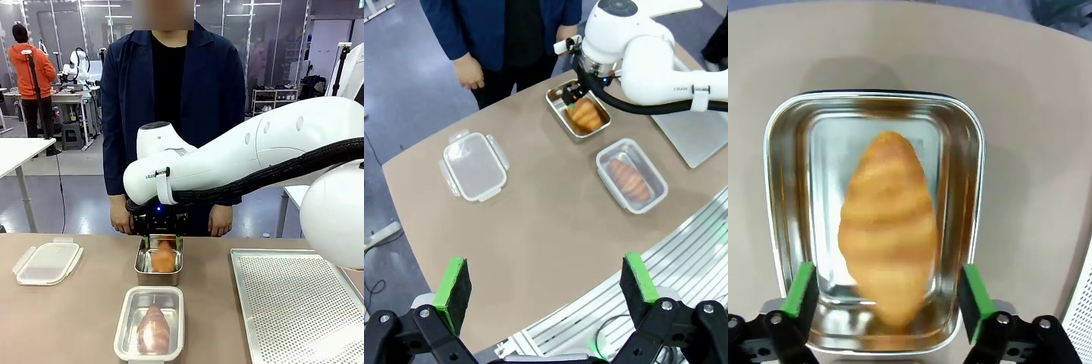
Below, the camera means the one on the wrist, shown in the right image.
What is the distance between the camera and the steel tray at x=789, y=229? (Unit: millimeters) 187 mm
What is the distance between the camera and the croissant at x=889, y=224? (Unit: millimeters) 174 mm
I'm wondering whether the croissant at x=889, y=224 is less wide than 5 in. yes
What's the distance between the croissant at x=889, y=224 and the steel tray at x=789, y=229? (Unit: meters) 0.071 m
